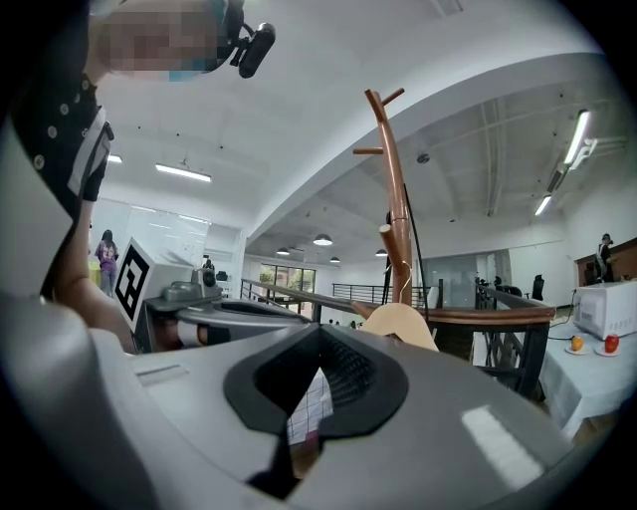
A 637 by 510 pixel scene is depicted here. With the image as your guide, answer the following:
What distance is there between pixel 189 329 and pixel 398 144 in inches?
103.43

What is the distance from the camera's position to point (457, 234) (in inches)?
122.89

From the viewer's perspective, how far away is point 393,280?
0.229 m

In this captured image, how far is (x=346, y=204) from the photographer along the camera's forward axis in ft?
11.024

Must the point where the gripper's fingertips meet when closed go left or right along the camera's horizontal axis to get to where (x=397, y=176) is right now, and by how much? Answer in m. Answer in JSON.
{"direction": "right", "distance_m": 0.158}

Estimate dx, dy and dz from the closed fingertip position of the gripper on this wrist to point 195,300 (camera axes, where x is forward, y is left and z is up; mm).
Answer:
(3, 106, 9)

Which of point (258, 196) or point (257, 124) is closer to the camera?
point (257, 124)

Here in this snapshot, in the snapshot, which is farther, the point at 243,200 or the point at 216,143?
the point at 243,200

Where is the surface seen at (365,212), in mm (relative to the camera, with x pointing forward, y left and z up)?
(3570, -1116, 976)

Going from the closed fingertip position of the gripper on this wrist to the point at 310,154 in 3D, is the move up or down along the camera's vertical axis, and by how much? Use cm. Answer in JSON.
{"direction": "up", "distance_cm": 112.6}

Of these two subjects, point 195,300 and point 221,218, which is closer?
point 195,300

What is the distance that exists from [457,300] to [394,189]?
4.846 meters

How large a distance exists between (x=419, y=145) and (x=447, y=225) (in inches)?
106.62

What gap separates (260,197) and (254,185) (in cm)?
29.1

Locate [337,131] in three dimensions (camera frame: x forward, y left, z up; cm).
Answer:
(114.2, -15.6, 108.5)

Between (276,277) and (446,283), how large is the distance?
5468 mm

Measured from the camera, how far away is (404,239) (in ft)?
0.751

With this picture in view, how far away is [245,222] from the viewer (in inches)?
132.77

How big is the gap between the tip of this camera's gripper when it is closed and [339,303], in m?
0.744

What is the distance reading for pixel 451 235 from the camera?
3252 mm

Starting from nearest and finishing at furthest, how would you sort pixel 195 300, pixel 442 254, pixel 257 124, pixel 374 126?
pixel 195 300, pixel 374 126, pixel 257 124, pixel 442 254

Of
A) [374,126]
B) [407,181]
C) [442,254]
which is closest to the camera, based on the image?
[374,126]

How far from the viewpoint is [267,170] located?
219.7 centimetres

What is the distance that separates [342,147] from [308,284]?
4932 millimetres

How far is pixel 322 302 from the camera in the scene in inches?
36.01

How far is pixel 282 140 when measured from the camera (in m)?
1.660

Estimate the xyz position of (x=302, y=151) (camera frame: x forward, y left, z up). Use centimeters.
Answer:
(164.3, 22.9, 123.3)
